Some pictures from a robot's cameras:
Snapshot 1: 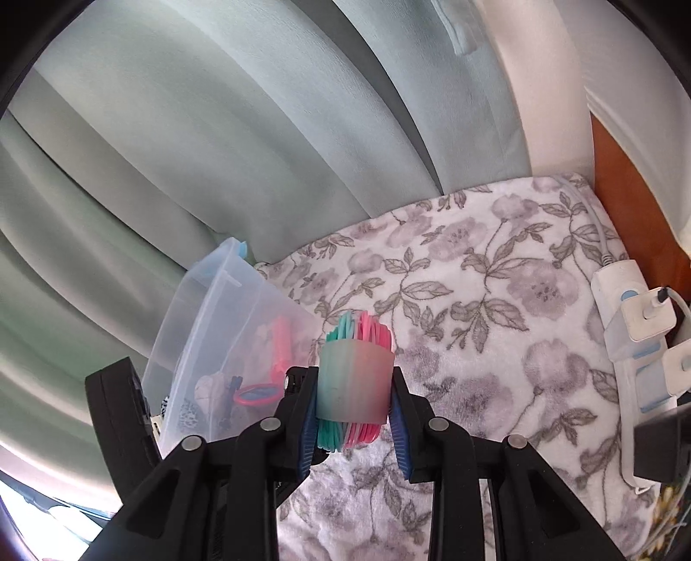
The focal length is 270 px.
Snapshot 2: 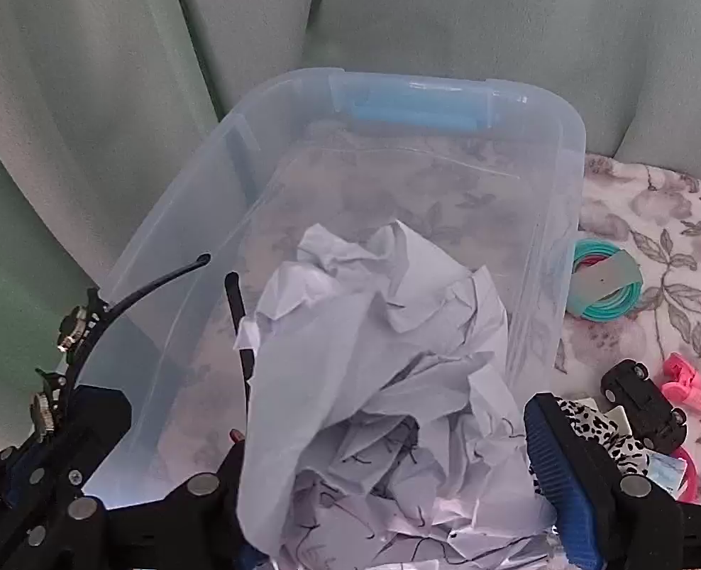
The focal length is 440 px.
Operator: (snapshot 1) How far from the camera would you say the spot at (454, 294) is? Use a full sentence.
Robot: The spot at (454, 294) appears at a camera distance of 259 millimeters.
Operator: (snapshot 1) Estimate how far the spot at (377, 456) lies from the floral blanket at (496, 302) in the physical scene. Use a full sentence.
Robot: The segment joining the floral blanket at (496, 302) and the spot at (377, 456) has a length of 185 millimeters.
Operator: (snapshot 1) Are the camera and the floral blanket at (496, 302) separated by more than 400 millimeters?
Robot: No.
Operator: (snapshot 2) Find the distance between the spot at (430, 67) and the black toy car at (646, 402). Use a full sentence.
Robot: The distance of the spot at (430, 67) from the black toy car at (646, 402) is about 312 millimeters.
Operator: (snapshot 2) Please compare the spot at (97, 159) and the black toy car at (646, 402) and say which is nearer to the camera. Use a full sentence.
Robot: Of the spot at (97, 159) and the black toy car at (646, 402), the shallower in depth is the black toy car at (646, 402).
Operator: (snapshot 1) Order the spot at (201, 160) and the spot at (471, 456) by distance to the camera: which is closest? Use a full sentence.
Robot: The nearer to the camera, of the spot at (201, 160) and the spot at (471, 456), is the spot at (471, 456).
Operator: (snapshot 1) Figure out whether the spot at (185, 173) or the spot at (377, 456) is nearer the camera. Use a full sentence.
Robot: The spot at (377, 456) and the spot at (185, 173) differ in depth, and the closer of them is the spot at (377, 456).
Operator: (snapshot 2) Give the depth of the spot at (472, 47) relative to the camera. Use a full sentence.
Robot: Measured from the camera, the spot at (472, 47) is 300 millimeters away.
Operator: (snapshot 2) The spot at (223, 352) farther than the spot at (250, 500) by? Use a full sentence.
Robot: The range offset of the spot at (223, 352) beyond the spot at (250, 500) is 285 millimeters.
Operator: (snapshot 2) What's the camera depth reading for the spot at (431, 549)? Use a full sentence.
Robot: From the lens, the spot at (431, 549) is about 83 millimeters away.
